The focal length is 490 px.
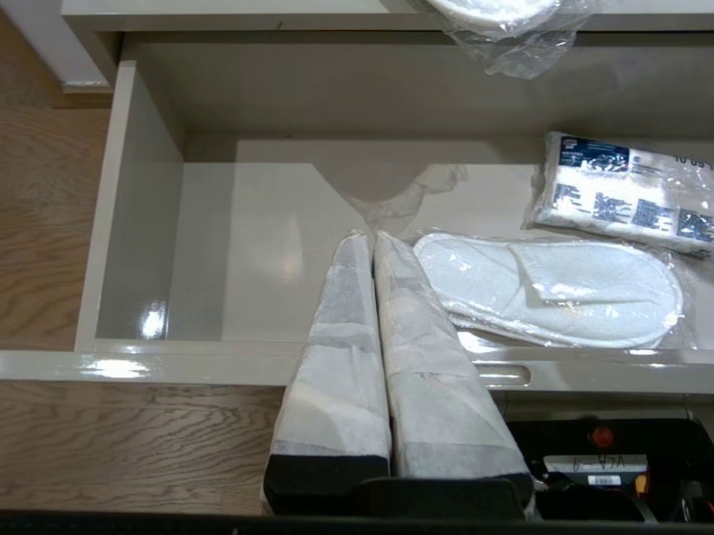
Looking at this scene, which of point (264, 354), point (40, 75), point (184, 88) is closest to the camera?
point (264, 354)

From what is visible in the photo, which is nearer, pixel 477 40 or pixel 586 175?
pixel 477 40

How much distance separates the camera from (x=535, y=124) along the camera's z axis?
1.821 feet

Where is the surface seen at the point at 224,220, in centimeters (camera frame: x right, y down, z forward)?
(-15.5, -5.4, 55.0)

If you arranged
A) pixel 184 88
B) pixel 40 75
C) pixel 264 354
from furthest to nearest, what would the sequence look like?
pixel 40 75
pixel 184 88
pixel 264 354

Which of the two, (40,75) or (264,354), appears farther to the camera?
(40,75)

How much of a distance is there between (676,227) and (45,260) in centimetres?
110.1

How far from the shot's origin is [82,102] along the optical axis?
107.3 cm

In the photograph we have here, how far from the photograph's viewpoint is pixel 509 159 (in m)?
0.580

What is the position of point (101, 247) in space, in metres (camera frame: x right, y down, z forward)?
(-0.207, -0.016, 0.376)

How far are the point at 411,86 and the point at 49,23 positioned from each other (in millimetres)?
790

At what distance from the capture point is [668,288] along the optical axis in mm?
493

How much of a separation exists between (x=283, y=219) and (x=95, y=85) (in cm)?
77.9

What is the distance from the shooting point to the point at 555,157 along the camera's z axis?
0.545 m

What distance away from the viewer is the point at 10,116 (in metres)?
1.083

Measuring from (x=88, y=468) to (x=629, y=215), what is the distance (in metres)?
0.962

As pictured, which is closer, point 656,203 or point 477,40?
point 477,40

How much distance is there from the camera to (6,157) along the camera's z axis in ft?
3.456

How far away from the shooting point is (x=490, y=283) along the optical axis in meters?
0.499

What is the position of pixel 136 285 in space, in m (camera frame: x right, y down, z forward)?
(-0.206, 0.017, 0.435)

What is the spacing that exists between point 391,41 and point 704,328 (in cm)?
44.4

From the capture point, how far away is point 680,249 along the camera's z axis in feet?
1.756

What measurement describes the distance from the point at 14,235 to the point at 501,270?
3.375 feet
